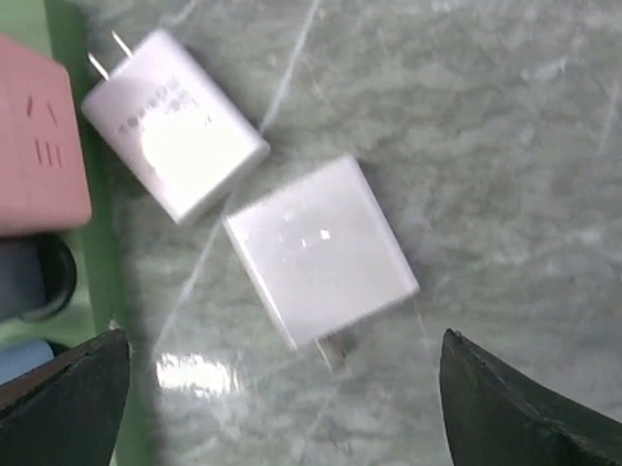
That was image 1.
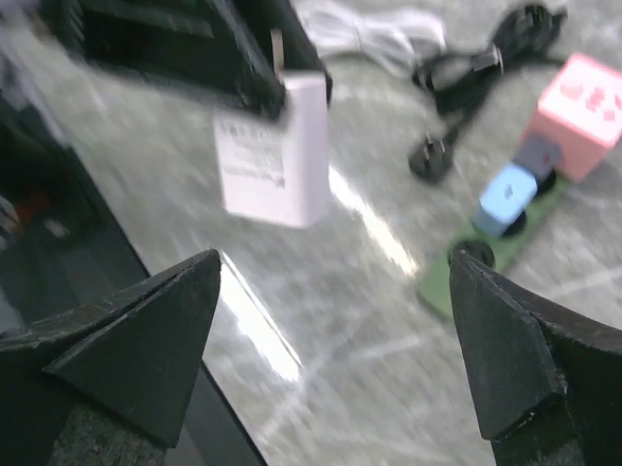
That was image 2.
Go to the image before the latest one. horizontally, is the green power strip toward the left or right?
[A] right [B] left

[B]

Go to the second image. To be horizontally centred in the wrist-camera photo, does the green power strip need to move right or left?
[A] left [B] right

[A]

